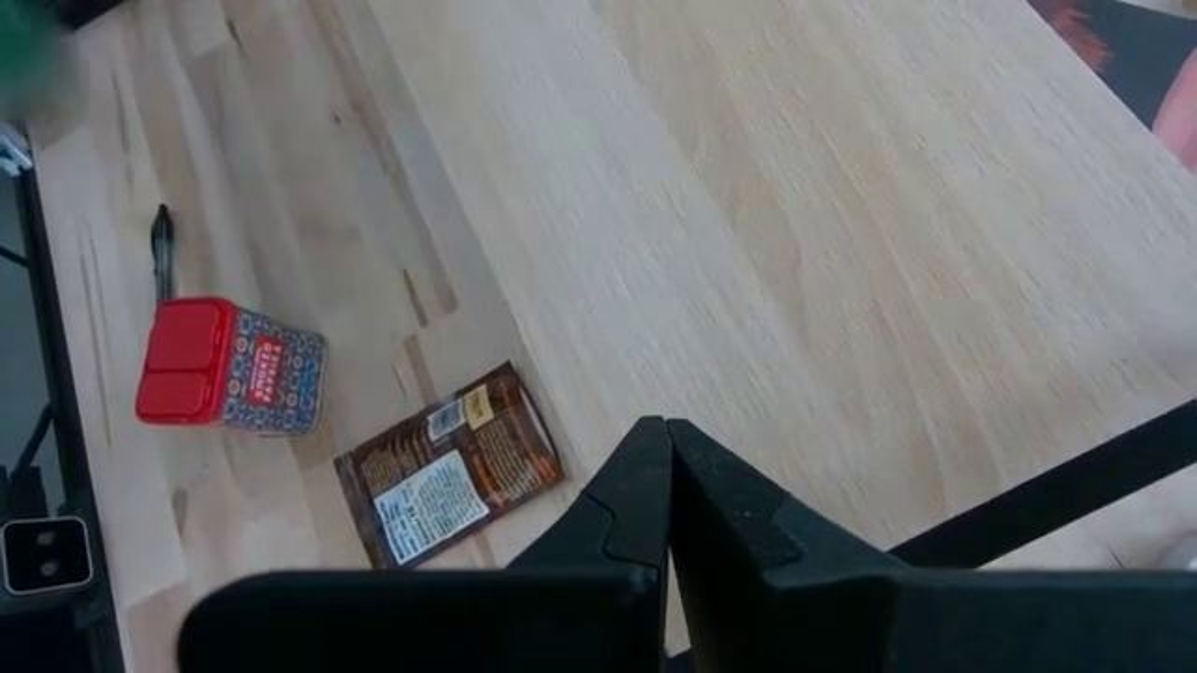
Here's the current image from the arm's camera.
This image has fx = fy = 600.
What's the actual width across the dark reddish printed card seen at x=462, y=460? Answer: around 7.4 cm
